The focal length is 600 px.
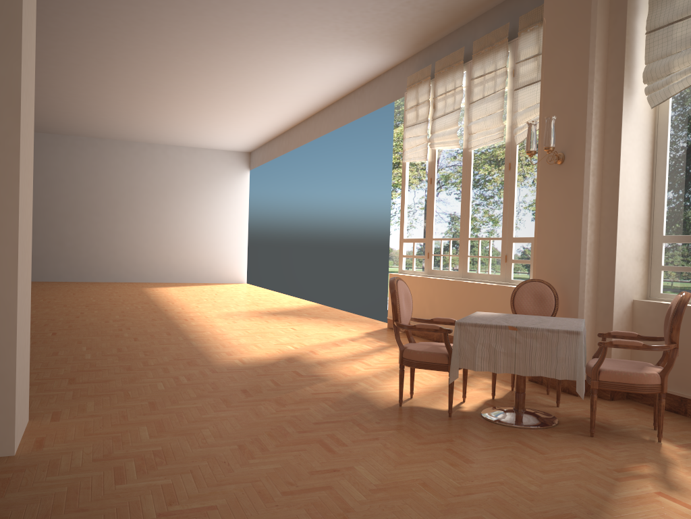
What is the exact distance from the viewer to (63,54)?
9261 mm

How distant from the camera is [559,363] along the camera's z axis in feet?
12.0

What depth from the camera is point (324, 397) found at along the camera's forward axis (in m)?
4.52

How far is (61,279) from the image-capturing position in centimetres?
1642

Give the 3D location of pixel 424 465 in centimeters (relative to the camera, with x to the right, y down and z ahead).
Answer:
(41, 105, 316)

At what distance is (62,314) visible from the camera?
911 centimetres

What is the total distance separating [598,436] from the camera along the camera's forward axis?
376cm

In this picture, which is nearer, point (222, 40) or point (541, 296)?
point (541, 296)

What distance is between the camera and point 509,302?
6207mm

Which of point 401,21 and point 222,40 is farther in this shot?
point 222,40

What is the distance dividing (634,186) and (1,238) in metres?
4.40

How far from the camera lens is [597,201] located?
15.8 feet

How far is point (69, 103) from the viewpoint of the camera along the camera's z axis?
41.3 feet

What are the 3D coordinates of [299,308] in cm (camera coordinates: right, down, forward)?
(-87, 78, 1123)

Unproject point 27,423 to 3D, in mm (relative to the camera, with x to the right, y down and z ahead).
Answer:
(-1935, 951, 3639)

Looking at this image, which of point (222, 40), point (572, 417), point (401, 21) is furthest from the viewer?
point (222, 40)

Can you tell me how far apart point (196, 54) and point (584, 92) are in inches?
245

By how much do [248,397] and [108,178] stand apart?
1409 cm

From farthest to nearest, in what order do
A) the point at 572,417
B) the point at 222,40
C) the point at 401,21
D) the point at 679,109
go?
the point at 222,40
the point at 401,21
the point at 679,109
the point at 572,417

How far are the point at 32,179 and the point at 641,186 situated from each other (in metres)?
4.40

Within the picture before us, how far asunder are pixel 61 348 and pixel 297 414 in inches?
135

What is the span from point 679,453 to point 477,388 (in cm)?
172

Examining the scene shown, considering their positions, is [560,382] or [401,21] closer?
[560,382]
